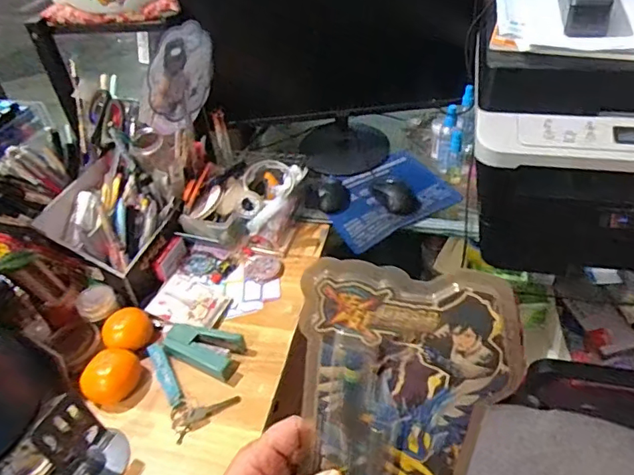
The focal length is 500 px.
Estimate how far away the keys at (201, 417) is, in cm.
64.5
